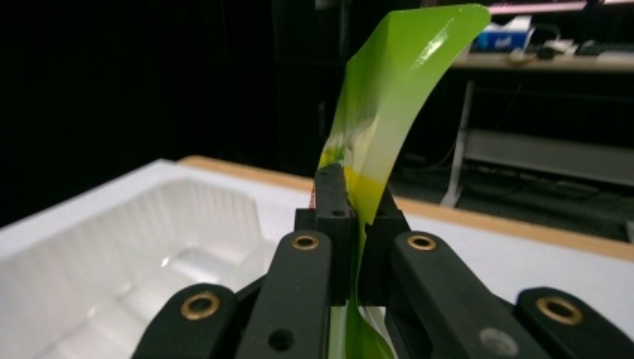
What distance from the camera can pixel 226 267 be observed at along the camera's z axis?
36.9 centimetres

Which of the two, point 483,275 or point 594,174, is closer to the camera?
point 483,275

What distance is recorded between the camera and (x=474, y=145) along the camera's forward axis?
1.62 meters

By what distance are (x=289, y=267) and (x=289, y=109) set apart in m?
1.57

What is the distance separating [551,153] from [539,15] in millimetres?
612

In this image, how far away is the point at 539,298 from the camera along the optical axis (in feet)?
0.19

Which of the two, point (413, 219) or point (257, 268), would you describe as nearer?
point (257, 268)

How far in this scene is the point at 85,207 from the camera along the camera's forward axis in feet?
1.71

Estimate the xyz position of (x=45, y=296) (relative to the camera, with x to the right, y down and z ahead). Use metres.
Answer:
(-0.236, 0.103, 0.282)

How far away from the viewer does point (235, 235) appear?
36.4cm

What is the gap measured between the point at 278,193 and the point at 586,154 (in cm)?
157.2

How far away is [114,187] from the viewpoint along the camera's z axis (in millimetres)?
579

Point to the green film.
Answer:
(389,97)

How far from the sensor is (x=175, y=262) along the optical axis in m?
0.38

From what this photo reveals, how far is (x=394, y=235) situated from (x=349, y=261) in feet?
0.04

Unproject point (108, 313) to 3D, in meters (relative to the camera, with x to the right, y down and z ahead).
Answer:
(-0.206, 0.133, 0.319)

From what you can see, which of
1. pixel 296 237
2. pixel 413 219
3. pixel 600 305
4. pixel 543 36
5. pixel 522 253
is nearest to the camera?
pixel 296 237

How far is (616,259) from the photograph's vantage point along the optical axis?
13.51 inches
